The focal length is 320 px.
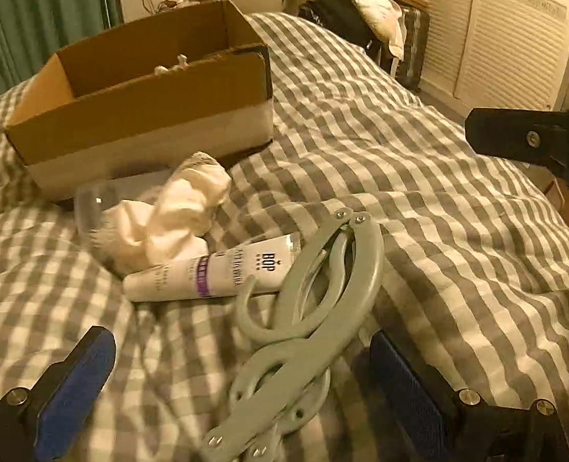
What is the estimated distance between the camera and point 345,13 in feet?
3.29

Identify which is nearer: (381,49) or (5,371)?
(5,371)

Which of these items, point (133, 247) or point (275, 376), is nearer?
point (275, 376)

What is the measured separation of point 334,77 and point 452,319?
32.1cm

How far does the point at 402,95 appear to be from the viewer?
1.049 ft

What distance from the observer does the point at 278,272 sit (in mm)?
160

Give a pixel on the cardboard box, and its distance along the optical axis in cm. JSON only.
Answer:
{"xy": [146, 100], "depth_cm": 19.4}

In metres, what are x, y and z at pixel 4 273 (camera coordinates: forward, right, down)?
(0.144, -0.179, 0.027)

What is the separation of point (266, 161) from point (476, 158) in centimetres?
17.1

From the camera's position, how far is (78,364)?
7.2cm

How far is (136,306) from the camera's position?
7.22 inches

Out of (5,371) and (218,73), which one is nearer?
(5,371)

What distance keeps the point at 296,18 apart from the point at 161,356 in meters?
0.45

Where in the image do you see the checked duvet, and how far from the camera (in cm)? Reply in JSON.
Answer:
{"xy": [434, 218], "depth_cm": 15.9}

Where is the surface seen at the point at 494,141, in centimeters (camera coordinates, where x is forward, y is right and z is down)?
(10.0, 8.3, -3.5)

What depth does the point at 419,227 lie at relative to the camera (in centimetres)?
15.2

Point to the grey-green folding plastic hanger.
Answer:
(300, 331)

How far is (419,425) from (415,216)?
0.377 feet

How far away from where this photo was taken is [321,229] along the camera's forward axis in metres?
0.16

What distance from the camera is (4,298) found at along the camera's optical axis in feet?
0.42
